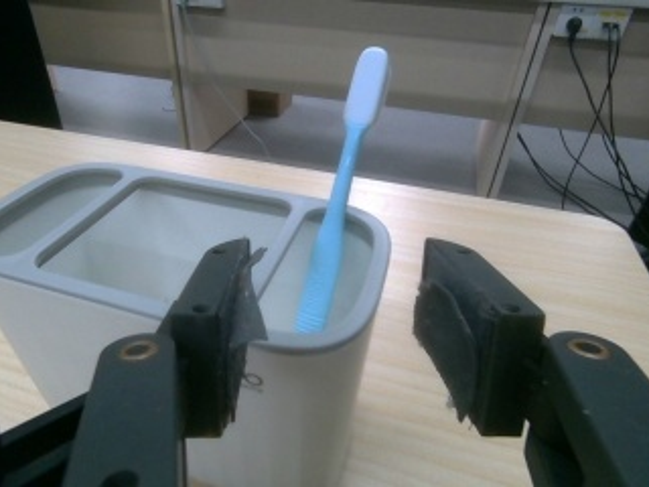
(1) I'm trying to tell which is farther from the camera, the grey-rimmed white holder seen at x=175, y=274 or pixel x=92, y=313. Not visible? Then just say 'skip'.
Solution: the grey-rimmed white holder seen at x=175, y=274
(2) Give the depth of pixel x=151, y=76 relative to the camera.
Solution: 162 cm
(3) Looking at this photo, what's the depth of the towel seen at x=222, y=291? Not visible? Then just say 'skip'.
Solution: skip
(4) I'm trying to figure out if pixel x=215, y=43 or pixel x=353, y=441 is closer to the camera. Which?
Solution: pixel x=353, y=441
